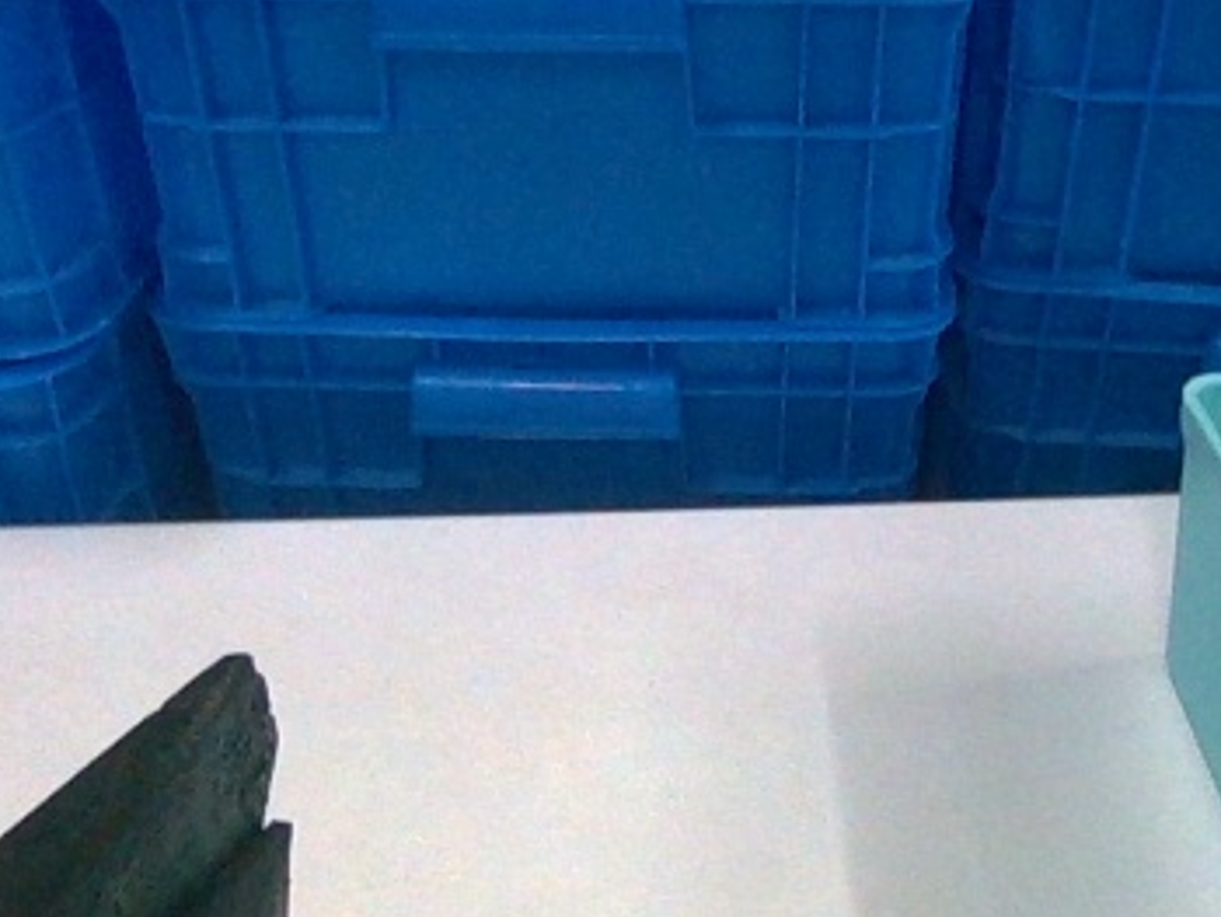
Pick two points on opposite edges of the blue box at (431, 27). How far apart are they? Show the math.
Physical size ≈ 28.5 cm
Edges: (123, 27), (961, 27)
Size in pixels = 961 - 123 = 838 px
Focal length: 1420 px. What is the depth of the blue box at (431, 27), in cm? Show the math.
Depth = focal length × physical size / size in pixels = 1420 × 28.5 / 838 = 48.3 cm
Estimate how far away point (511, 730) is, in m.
0.429
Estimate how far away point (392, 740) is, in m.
0.425
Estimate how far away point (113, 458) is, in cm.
55.6
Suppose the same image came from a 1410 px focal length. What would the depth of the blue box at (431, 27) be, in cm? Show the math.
Depth = focal length × physical size / size in pixels = 1410 × 28.5 / 838 = 48.0 cm
